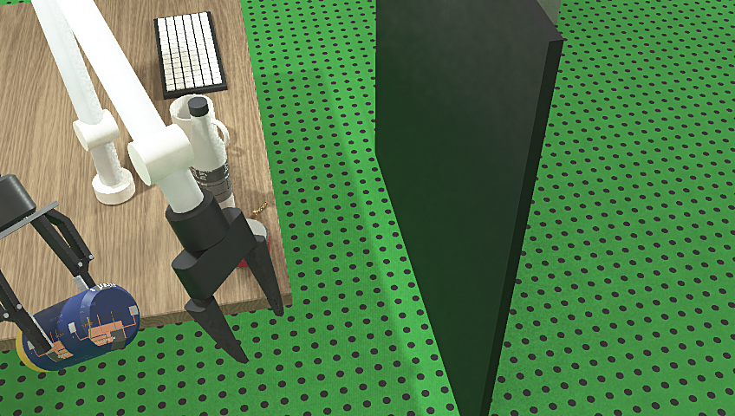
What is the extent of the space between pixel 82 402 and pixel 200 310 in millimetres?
1047

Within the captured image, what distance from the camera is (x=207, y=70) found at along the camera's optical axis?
1.65 metres

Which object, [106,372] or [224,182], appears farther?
[106,372]

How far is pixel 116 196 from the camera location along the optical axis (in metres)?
1.37

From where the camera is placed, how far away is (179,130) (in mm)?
886

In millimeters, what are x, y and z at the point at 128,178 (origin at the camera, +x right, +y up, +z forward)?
(-421, 53, 1382)

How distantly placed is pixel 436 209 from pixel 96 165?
73.4 centimetres

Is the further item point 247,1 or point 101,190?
point 247,1

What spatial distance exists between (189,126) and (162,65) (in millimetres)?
321

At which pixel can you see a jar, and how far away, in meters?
[82,328], 0.705 meters

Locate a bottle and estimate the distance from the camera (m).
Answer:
(209,154), 1.257 m

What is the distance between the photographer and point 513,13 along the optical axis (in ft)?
3.59

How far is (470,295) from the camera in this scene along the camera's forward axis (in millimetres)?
1551

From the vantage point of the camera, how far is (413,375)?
1875 mm

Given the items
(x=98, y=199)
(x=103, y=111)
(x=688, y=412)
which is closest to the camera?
(x=103, y=111)

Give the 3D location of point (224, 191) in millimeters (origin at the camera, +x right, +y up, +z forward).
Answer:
(-241, 28, 1319)

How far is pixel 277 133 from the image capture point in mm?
2522

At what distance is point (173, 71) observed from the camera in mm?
1648

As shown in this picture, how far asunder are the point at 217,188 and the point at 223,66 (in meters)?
0.47
